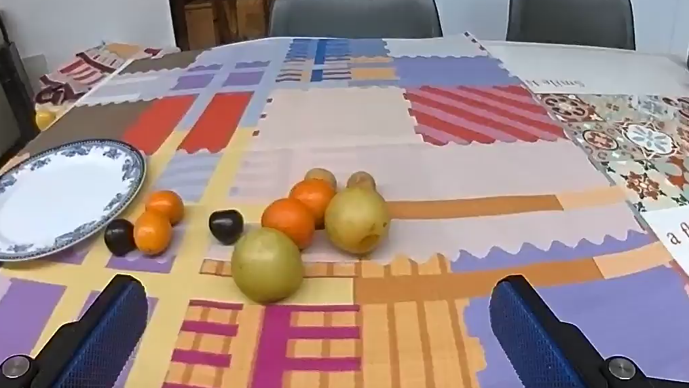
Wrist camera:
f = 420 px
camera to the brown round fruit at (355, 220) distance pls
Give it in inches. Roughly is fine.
11 in

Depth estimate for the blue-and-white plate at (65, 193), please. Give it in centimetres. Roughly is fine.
39 cm

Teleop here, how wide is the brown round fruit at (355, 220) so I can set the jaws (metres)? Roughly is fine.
0.04 m

